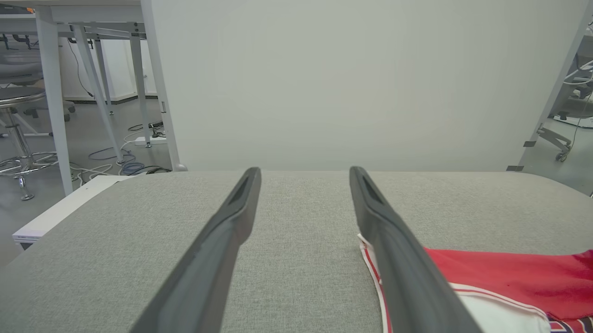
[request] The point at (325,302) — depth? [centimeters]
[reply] 23.6 centimeters.
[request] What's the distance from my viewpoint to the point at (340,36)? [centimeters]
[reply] 60.4 centimeters.
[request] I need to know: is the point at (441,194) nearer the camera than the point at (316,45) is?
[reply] Yes.
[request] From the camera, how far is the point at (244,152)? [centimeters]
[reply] 75.6 centimeters.
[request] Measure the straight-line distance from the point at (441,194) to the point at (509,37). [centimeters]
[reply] 53.8 centimeters.
